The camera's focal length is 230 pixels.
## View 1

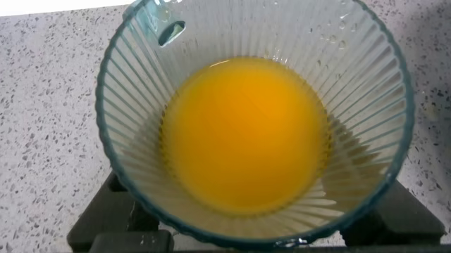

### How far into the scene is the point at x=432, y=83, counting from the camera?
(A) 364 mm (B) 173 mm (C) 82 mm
(B) 173 mm

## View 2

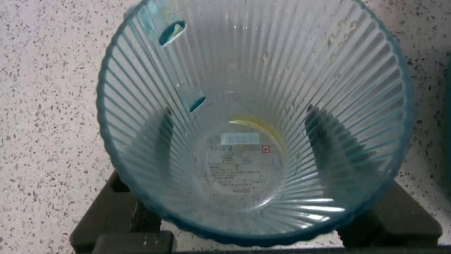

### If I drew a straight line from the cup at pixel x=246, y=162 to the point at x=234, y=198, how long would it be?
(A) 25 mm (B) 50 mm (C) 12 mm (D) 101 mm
(A) 25 mm

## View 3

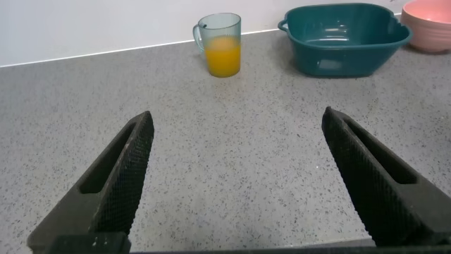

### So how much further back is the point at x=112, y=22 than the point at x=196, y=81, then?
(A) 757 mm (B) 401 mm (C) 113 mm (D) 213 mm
(C) 113 mm

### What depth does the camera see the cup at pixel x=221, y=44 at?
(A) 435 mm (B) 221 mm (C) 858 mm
(A) 435 mm

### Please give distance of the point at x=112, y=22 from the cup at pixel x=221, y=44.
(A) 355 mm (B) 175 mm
(A) 355 mm

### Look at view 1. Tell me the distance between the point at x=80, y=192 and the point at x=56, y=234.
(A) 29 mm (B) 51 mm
(A) 29 mm

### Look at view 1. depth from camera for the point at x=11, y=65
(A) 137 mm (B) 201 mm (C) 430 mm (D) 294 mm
(B) 201 mm

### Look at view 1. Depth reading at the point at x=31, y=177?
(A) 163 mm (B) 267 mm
(A) 163 mm

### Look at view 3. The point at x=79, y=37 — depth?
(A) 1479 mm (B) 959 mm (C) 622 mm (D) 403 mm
(C) 622 mm

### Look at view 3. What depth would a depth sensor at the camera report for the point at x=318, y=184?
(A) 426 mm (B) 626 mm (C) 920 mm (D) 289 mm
(D) 289 mm

